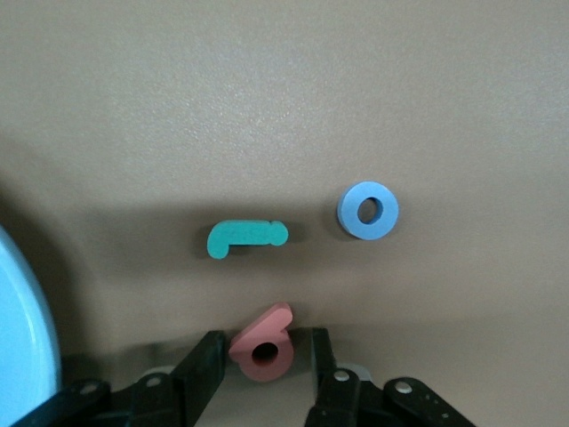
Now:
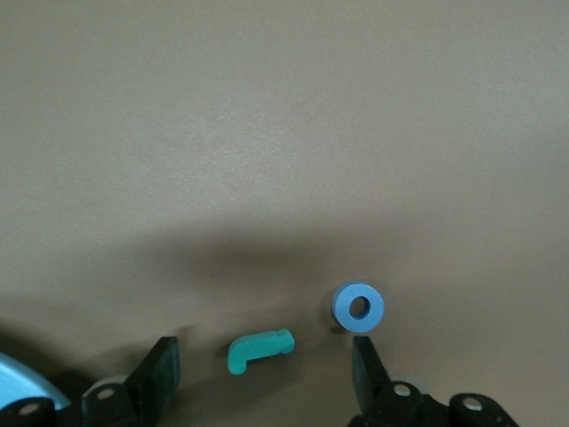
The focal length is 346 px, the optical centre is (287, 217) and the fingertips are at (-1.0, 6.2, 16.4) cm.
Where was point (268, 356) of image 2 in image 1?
[255, 244]
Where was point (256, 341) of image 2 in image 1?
[243, 226]
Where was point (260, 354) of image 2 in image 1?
[246, 241]
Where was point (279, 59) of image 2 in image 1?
out of view
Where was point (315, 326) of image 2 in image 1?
[315, 224]
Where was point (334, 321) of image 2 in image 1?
[338, 224]
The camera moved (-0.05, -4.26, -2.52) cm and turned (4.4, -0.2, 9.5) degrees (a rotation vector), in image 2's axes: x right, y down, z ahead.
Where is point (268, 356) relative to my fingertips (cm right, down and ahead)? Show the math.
Same point in image 1: (255, 244)
Lens distortion: small
Without the rotation = (255, 244) rotated by (-4.4, 0.2, -9.5) degrees = (263, 276)
Shift in y = 276 - 356 = -80 px
Pixels from centre = 276 - 217 = 59 px
Depth = (focal length · move down - pixels from centre · move ahead) / shift = (346 · (-4.26) - 59 · (-2.52)) / (-80) = (-1473.96 - (-148.68)) / (-80) = -1325.28 / (-80) = 16.6 cm
Right of the camera = (x - centre x) · depth / focal length = (268 - 287) · 16.6 / 346 = -0.9 cm
Down from the camera = (y - centre y) · depth / focal length = (356 - 217) · 16.6 / 346 = 6.7 cm
Offset = (right, down, depth) - fingertips = (-0.9, 6.7, 16.6) - (-1.0, 6.2, 16.4) = (0.1, 0.5, 0.2) cm
If I closed now, would that point be between the fingertips? yes
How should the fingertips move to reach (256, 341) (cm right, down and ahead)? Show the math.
Same point in image 1: (243, 226)
Lens distortion: small
Without the rotation = (243, 226) rotated by (-4.4, 0.2, -9.5) degrees = (248, 260)
Shift in y = 260 - 341 = -81 px
Pixels from centre = 260 - 217 = 43 px
Depth = (focal length · move down - pixels from centre · move ahead) / shift = (346 · (-4.26) - 43 · (-2.52)) / (-81) = (-1473.96 - (-108.36)) / (-81) = -1365.6 / (-81) = 16.9 cm
Right of the camera = (x - centre x) · depth / focal length = (256 - 287) · 16.9 / 346 = -1.5 cm
Down from the camera = (y - centre y) · depth / focal length = (341 - 217) · 16.9 / 346 = 6.1 cm
Offset = (right, down, depth) - fingertips = (-1.5, 6.1, 16.9) - (-1.0, 6.2, 16.4) = (-0.5, -0.1, 0.5) cm
If I closed now, would that point be between the fingertips? yes
